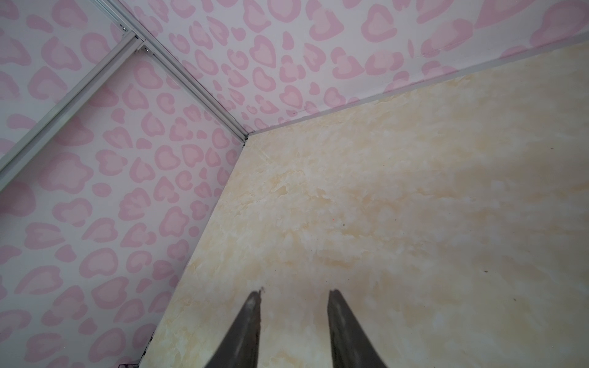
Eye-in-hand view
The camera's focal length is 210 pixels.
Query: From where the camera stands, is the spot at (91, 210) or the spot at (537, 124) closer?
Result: The spot at (537, 124).
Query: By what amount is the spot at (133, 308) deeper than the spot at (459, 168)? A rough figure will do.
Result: 26 centimetres.
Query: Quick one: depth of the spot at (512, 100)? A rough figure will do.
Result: 30 centimetres.
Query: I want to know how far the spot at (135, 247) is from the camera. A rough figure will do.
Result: 57 centimetres.
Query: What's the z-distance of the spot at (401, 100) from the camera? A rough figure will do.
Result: 43 centimetres.
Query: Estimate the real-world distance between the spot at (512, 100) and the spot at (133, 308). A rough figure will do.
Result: 92 centimetres.
